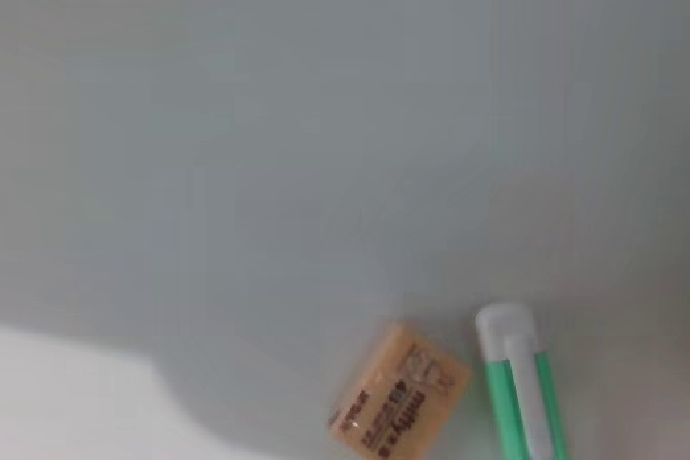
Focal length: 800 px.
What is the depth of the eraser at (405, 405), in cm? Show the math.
Real span: about 2.3 cm
Edge pixels: (361, 375), (439, 429)
Span in the image = sqrt((439 - 361)^2 + (429 - 375)^2) = 95 px
Depth = focal length * real span / span in the image = 800 * 2.3 / 95 = 19.4 cm
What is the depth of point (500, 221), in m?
0.216
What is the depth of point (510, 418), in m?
0.202
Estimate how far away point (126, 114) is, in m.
0.212
